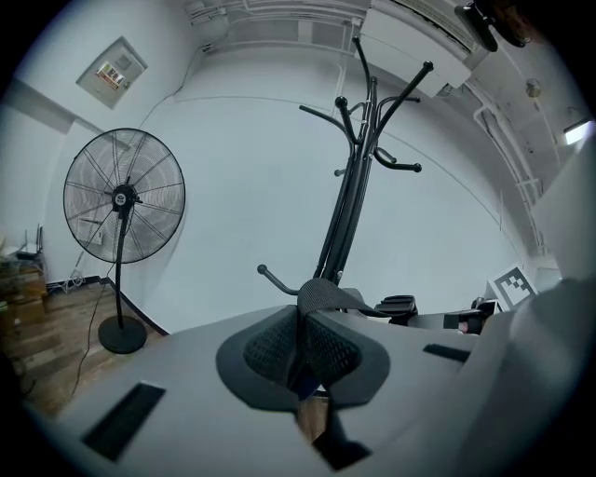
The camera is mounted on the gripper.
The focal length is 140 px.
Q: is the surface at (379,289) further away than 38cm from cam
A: Yes
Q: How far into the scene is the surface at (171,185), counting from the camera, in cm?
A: Approximately 75.1cm
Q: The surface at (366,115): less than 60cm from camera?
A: Yes
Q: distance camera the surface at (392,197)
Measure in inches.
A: Approximately 36.1in
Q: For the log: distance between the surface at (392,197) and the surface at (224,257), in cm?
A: Approximately 123.1cm
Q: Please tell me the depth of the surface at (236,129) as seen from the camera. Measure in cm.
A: Approximately 89.8cm
